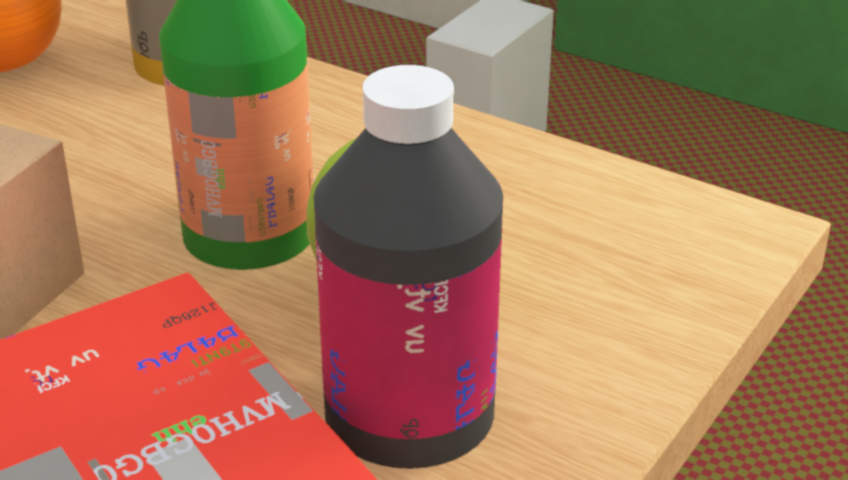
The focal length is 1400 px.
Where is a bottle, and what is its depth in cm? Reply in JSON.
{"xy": [409, 279], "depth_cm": 46.7}
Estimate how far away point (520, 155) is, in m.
0.70
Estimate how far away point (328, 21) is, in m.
2.81
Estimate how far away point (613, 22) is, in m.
2.60
